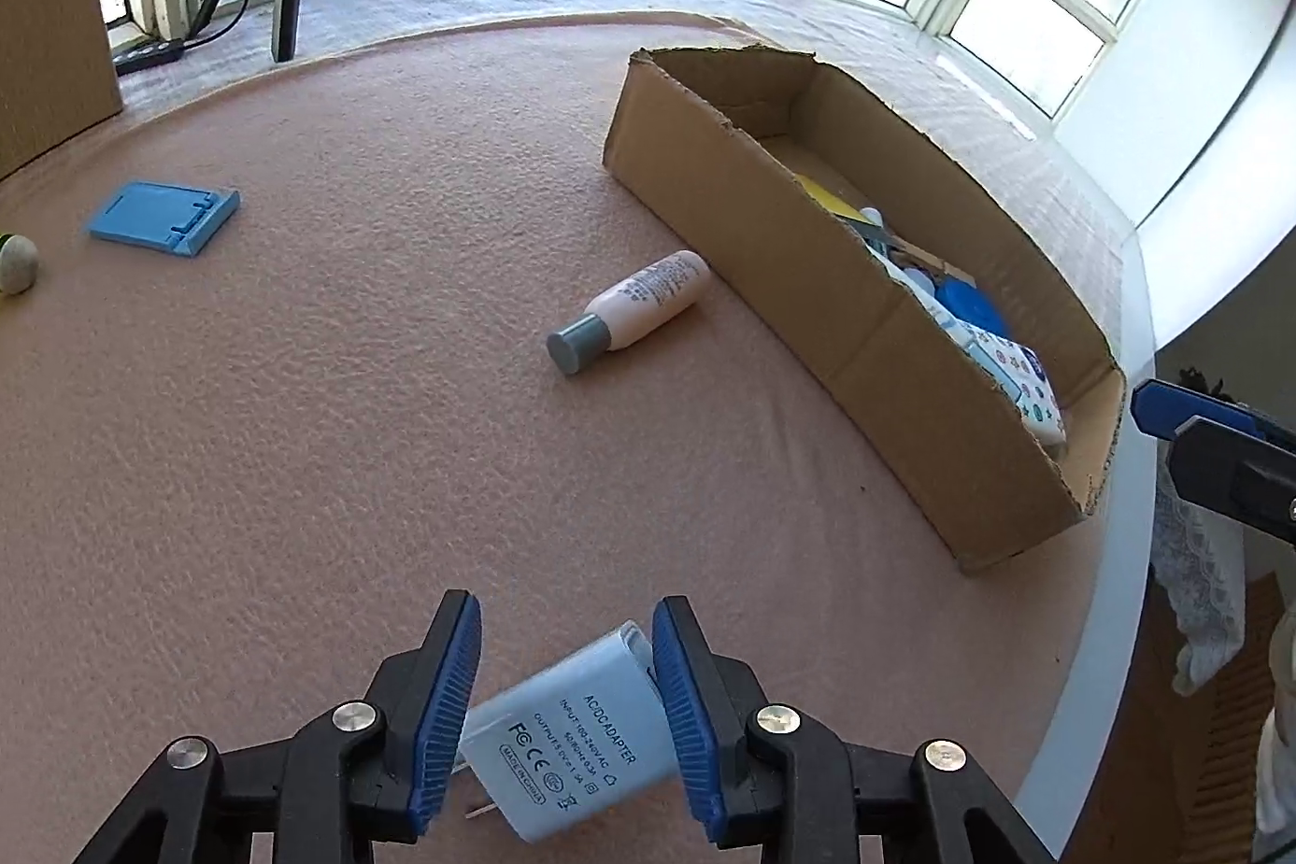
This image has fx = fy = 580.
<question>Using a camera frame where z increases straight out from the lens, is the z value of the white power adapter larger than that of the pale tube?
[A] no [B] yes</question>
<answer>A</answer>
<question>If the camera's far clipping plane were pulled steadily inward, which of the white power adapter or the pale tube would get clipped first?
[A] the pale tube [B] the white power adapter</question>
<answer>A</answer>
